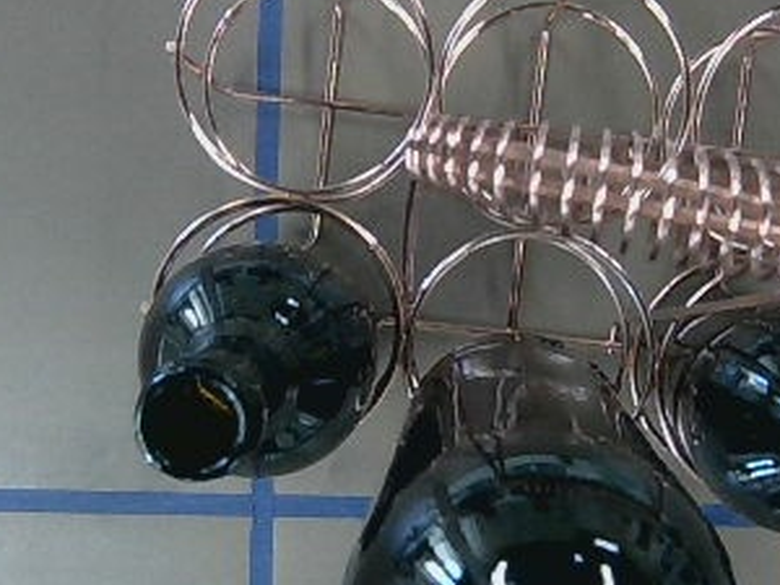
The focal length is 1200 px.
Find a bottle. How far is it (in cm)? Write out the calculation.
Position in the image: (266, 315)
Opposite edges: (139, 361), (373, 361)
Apparent size = 373 - 139 = 234 px
True size ≈ 6.8 cm
Depth = focal length * true size / apparent size = 1200 * 6.8 / 234 = 34.9 cm
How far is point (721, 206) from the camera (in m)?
0.200
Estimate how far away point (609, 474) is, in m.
0.207
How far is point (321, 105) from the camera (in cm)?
50.9
